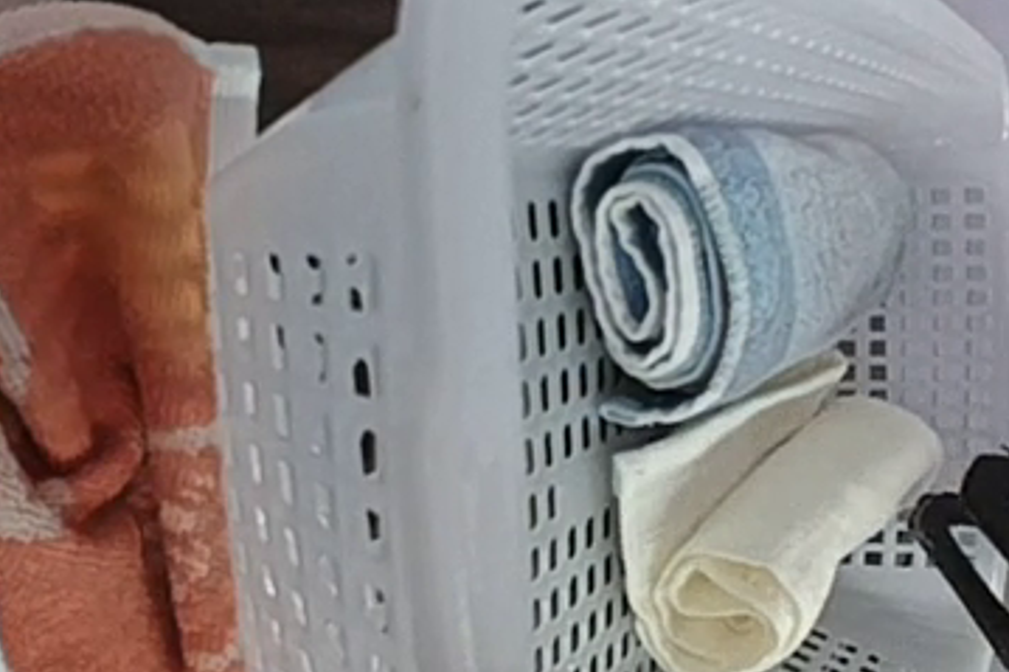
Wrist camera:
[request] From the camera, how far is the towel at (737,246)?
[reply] about 24.2 cm
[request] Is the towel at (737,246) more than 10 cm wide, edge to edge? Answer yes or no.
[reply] no
